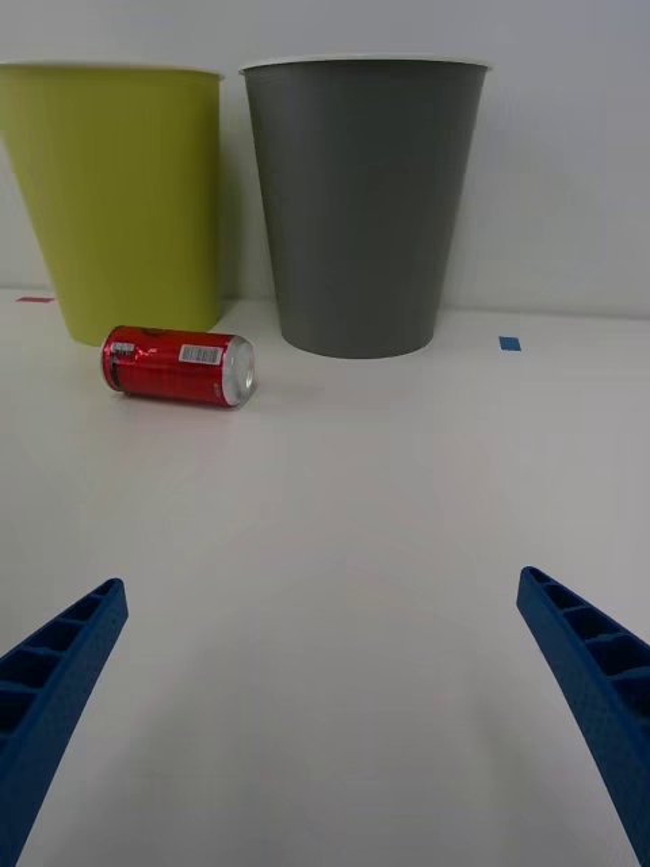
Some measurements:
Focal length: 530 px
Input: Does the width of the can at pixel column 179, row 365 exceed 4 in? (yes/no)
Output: no
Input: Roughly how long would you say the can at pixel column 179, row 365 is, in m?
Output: roughly 0.113 m
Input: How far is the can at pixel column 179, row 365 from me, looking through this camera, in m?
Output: roughly 0.380 m
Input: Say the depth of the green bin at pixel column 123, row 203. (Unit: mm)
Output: roughly 439 mm
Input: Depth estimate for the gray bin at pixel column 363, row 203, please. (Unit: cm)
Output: roughly 41.3 cm
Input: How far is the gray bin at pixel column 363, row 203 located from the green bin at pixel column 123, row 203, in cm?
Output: roughly 20.0 cm
